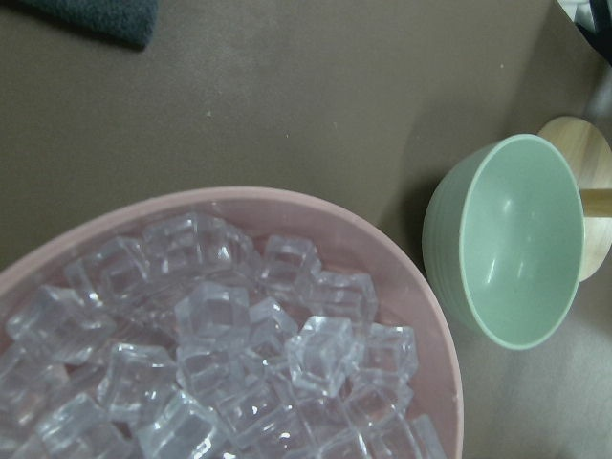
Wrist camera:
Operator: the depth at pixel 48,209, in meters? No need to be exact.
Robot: Pixel 48,209 sits about 0.19 m away.
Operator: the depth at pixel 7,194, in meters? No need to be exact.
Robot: That's 0.18 m.
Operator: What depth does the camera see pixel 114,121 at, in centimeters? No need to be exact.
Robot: Looks like 21 cm.
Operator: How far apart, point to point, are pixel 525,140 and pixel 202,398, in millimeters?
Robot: Looks like 238 mm.
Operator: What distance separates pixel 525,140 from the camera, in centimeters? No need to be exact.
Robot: Approximately 28 cm.
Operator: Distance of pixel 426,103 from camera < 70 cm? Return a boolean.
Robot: True
